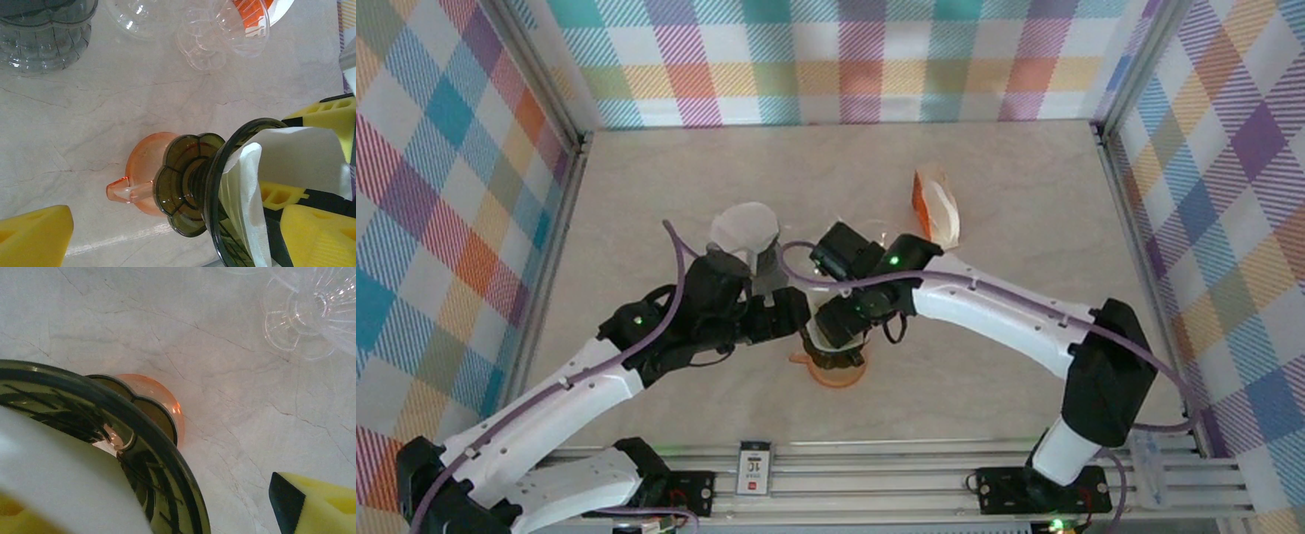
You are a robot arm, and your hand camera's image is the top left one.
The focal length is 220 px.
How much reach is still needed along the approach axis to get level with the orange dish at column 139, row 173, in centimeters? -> That'd be 14.8 cm.
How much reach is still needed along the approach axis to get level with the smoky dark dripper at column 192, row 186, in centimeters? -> That'd be 8.0 cm.
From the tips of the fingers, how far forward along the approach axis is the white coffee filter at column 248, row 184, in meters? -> About 0.016 m.
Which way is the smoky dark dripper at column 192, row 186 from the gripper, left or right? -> Right, that's it.
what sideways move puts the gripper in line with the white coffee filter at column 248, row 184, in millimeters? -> About 34 mm to the right.
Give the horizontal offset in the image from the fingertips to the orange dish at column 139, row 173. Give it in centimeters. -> Something like 4.2 cm to the left.
